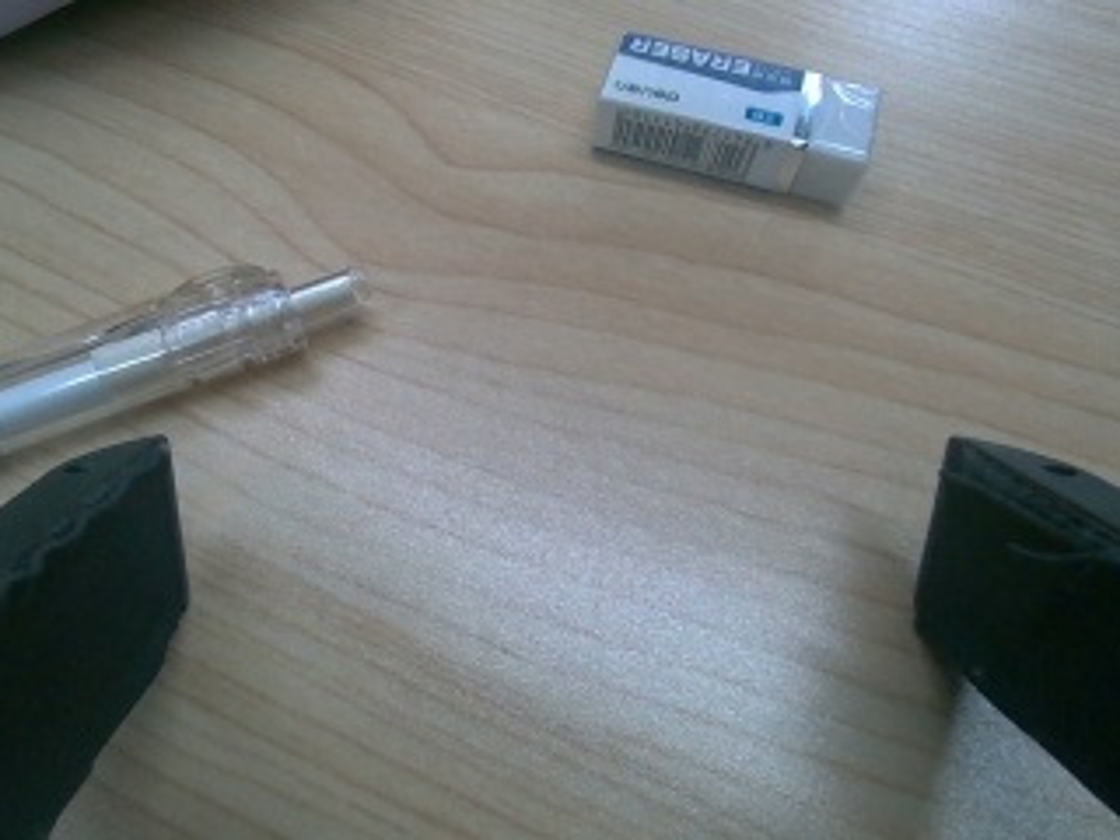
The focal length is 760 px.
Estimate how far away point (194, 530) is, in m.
0.10
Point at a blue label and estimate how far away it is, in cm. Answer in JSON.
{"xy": [764, 78], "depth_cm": 12.3}
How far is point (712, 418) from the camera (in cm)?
10.9
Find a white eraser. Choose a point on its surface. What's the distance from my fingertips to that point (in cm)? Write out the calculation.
Where the fingertips would meet: at (541, 463), depth ≈ 11.2 cm
White eraser: at (757, 124), depth ≈ 12.0 cm
Ahead = object depth - fingertip depth = 12.0 - 11.2 = 0.8 cm
Right of the fingertips ≈ 3.5 cm
Down from the fingertips ≈ -5.3 cm
Distance = √(ahead² + right² + down²) = √(0.8² + 3.5² + (-5.3)²) = 6.4 cm
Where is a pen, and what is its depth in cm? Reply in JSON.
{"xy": [232, 320], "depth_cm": 10.6}
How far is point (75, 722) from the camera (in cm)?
6.3
